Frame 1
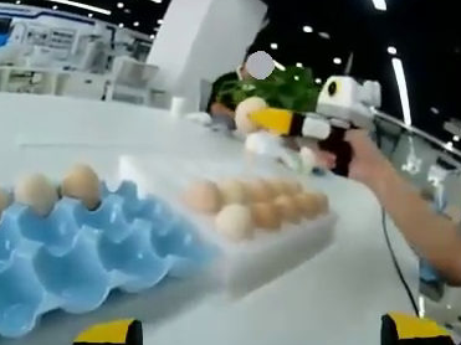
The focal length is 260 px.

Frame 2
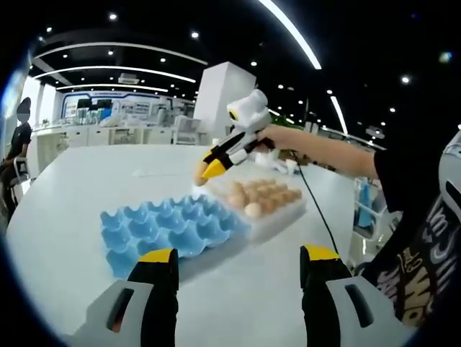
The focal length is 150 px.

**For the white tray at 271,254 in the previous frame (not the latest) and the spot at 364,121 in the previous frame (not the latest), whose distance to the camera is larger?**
In terms of distance to the camera, between the white tray at 271,254 in the previous frame (not the latest) and the spot at 364,121 in the previous frame (not the latest) the larger belongs to the spot at 364,121 in the previous frame (not the latest).

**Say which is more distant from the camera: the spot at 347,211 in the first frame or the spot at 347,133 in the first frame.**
Between the spot at 347,211 in the first frame and the spot at 347,133 in the first frame, the greater distance from the camera belongs to the spot at 347,211 in the first frame.

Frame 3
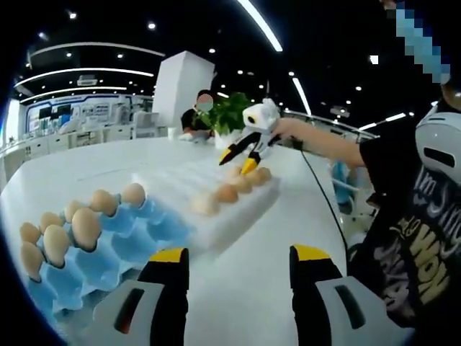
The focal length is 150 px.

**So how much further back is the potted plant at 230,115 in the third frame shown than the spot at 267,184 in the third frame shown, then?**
The camera's distance to the potted plant at 230,115 in the third frame shown is greater than its distance to the spot at 267,184 in the third frame shown by 14.6 in.

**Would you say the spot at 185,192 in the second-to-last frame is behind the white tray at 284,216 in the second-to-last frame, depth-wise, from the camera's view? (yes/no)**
yes

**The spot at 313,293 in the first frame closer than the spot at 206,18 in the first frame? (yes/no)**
yes

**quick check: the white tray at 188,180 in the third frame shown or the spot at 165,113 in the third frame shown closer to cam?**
Between the white tray at 188,180 in the third frame shown and the spot at 165,113 in the third frame shown, the one that comes first in depth is the white tray at 188,180 in the third frame shown.

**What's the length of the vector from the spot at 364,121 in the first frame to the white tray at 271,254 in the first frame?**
Straight-line distance, the spot at 364,121 in the first frame to the white tray at 271,254 in the first frame: 8.9 in.

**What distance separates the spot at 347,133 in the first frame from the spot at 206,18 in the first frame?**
A string stretched from the spot at 347,133 in the first frame to the spot at 206,18 in the first frame would measure 131.4 in.

